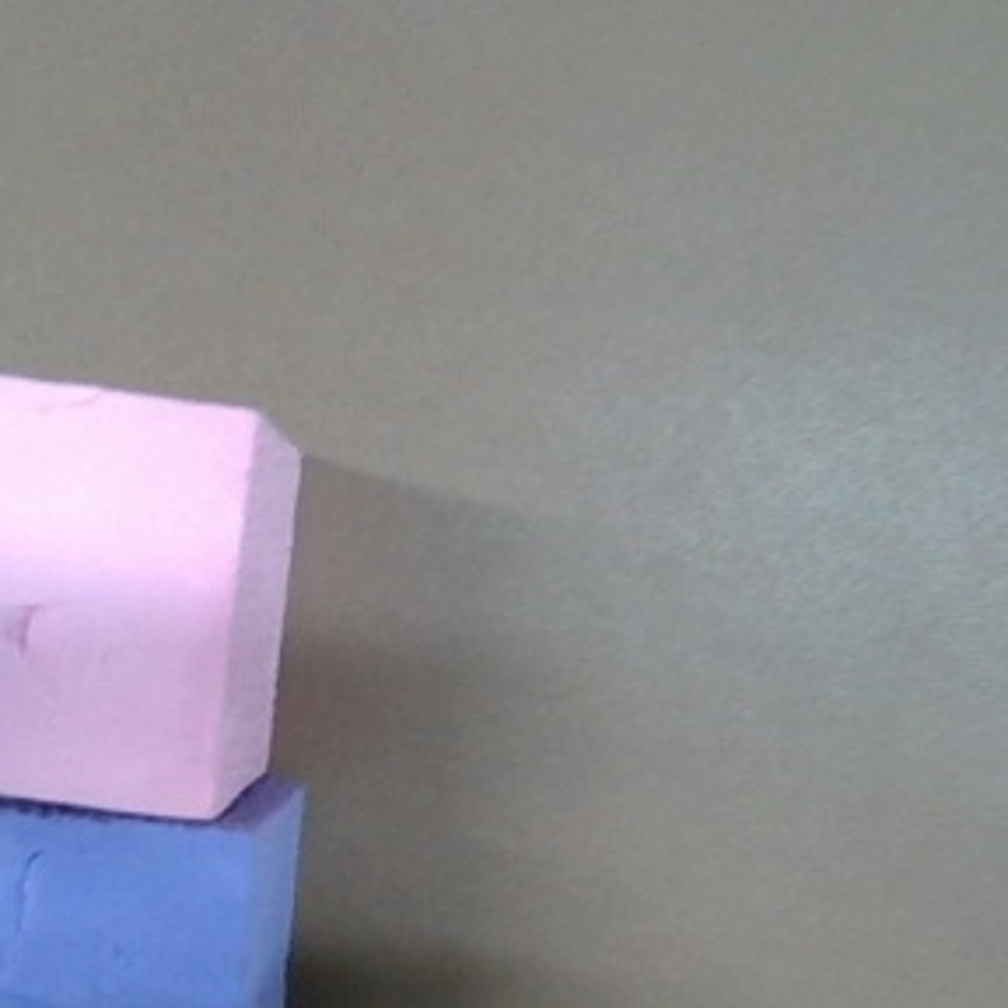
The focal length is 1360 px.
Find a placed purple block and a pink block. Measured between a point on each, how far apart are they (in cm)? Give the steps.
Placed purple block: pixel (61, 974), depth ≈ 19.8 cm
Pink block: pixel (43, 624), depth ≈ 19.5 cm
Difference in the image plane ≈ 5.1 cm
Depth difference = 19.8 − 19.5 = 0.3 cm
Straight-line distance = √(difference in the image plane² + depth difference²) = √(5.1² + 0.3²) = 5.1 cm
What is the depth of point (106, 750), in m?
0.196
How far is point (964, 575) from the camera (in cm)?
25.1
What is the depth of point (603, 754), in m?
0.252
